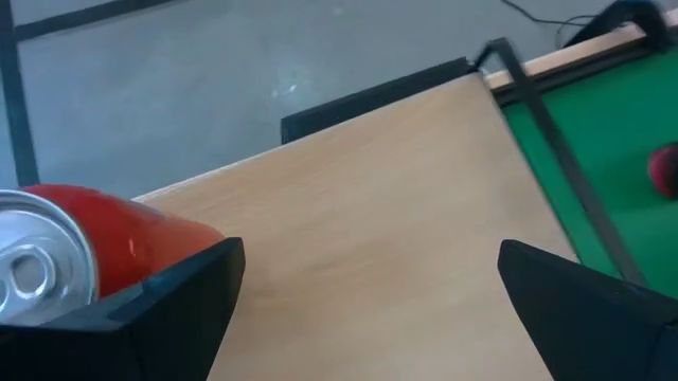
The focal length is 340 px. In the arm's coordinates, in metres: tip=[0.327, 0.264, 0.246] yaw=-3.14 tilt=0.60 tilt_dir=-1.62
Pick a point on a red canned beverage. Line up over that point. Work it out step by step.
Red canned beverage: pixel (88, 241)
Where the gripper would land: (353, 267)
Gap right in the picture: about -0.080 m
Gap up in the picture: about 0.002 m
Picture right, in the arm's axes = (cos(yaw), sin(yaw)) = (cos(-3.14), sin(-3.14)) = (-1.000, -0.002)
Picture up, in the arm's axes = (-sin(yaw), cos(yaw)) = (0.002, -1.000)
Move = gap right * picture right + gap up * picture up = -0.080 * (-1.000, -0.002) + 0.002 * (0.002, -1.000) = (0.080, -0.002) m
Goal = tip + move = (0.327, 0.264) + (0.080, -0.002) = (0.407, 0.262) m
Distance to move = sqrt(0.080^2 + (-0.002)^2) = 0.080 m
Lined up before the move (within 0.02 m)? 0.080 >= 0.02, so no
